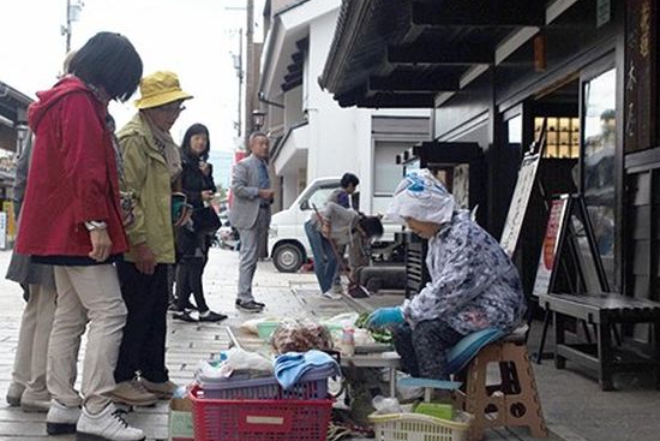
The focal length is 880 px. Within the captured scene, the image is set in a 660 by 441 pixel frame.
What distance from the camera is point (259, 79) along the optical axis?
1146 inches

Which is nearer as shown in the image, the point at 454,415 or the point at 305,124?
the point at 454,415

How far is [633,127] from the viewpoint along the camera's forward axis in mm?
6143

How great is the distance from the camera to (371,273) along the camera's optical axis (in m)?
12.8

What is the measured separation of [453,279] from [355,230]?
304 inches

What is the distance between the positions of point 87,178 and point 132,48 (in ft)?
2.72

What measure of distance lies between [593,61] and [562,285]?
1718 mm

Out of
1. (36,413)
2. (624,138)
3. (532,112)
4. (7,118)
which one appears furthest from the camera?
(7,118)

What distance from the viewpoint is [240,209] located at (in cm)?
970

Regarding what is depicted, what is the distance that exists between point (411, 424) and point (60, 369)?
1.71 meters

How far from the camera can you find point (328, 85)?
10359 millimetres

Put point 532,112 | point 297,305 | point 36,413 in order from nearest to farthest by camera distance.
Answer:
point 36,413, point 532,112, point 297,305

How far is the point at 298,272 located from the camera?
58.7 feet

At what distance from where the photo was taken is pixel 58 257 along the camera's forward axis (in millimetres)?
3980

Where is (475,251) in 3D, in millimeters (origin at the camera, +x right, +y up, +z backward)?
(743, -159, -4543)

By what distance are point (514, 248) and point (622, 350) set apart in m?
1.26

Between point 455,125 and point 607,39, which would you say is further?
point 455,125

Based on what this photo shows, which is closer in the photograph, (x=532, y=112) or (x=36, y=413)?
(x=36, y=413)

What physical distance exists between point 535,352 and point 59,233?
4228 mm

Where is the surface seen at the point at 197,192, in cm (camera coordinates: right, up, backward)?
(-128, 27, -841)

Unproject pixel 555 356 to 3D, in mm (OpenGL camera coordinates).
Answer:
(1655, -998, -6603)

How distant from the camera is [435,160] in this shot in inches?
385

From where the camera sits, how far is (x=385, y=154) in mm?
20652
